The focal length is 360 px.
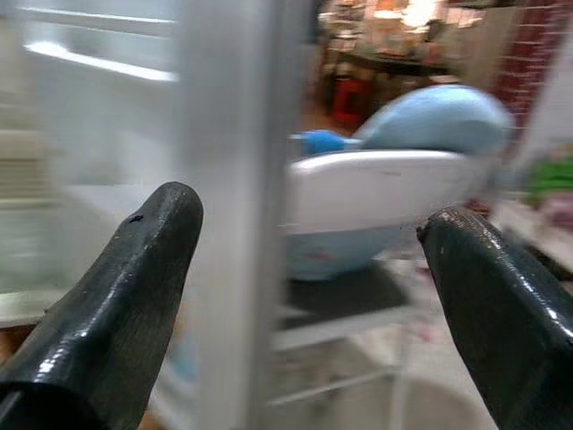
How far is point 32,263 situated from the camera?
34.99 inches

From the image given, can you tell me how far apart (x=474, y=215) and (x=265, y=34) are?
0.793 feet

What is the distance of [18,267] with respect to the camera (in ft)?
2.90

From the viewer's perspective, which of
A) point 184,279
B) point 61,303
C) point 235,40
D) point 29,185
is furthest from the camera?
point 29,185

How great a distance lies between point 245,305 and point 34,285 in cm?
71.7

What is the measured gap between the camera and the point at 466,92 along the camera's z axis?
56.8 centimetres

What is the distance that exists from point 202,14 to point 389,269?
0.71 meters

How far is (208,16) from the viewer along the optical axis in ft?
1.02

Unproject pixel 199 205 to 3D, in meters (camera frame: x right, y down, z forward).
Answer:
(-0.024, -0.001, 0.101)

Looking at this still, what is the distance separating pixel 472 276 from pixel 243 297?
35.1cm

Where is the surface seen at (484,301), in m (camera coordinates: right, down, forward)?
(0.040, 0.018, 0.074)

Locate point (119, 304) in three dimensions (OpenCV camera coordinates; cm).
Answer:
(-2.7, 1.5, 6.0)

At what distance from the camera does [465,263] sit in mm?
81

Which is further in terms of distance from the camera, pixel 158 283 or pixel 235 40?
pixel 235 40

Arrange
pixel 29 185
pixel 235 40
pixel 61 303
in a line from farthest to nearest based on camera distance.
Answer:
pixel 29 185
pixel 235 40
pixel 61 303

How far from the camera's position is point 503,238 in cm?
7.9

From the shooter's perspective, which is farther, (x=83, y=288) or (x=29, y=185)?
(x=29, y=185)

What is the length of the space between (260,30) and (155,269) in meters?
0.26

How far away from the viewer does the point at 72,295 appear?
0.06 m

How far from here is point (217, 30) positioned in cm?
30.7

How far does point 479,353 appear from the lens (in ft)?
0.25
